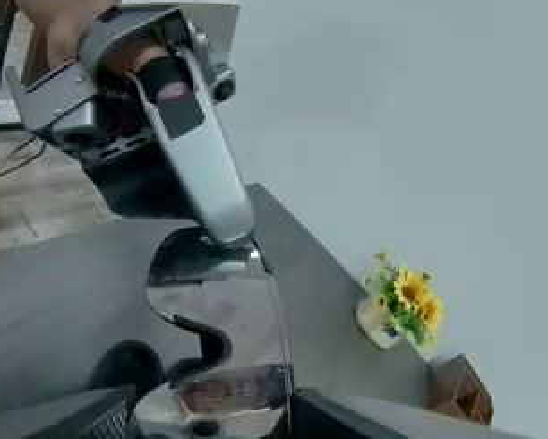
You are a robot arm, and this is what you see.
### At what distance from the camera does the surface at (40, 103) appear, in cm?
About 11.6 cm from the camera.

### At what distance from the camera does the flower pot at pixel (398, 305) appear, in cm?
About 54.0 cm from the camera.

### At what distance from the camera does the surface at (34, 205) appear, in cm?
About 100.0 cm from the camera.

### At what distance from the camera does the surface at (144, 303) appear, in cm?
About 28.7 cm from the camera.

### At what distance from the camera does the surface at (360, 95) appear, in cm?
About 67.0 cm from the camera.

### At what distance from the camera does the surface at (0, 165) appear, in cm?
About 99.6 cm from the camera.

